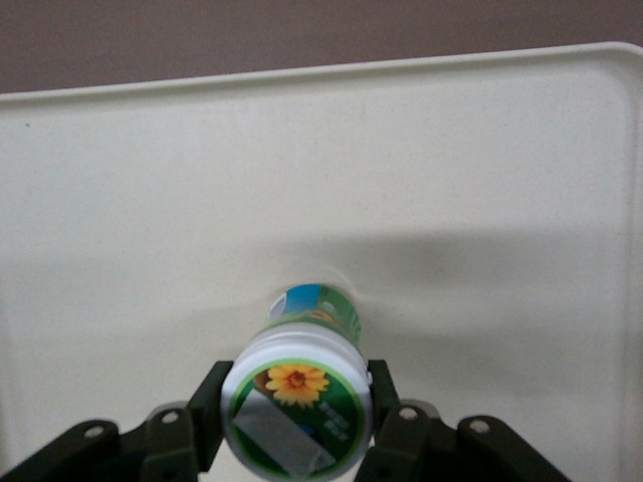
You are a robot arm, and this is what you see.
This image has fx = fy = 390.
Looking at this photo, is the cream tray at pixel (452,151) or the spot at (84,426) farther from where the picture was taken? It's the cream tray at pixel (452,151).
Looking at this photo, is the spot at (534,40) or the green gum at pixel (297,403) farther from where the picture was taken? It's the spot at (534,40).
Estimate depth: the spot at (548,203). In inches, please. Approximately 7.9 in.
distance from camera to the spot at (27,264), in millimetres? Its depth is about 218 mm.
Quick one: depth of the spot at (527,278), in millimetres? Roughly 207 mm.
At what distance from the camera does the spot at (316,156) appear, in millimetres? Estimated at 202 mm.
